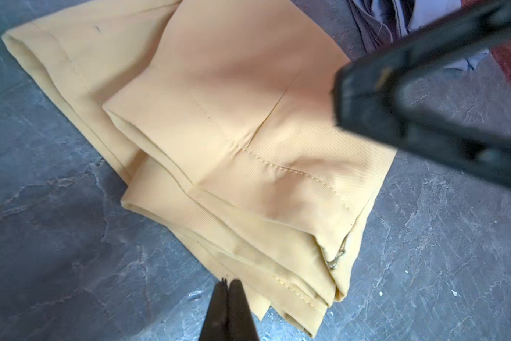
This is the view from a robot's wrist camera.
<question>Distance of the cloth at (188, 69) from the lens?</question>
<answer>The camera sees the cloth at (188, 69) at a depth of 162 millimetres.</answer>
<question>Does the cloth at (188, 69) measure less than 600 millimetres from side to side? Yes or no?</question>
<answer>Yes</answer>
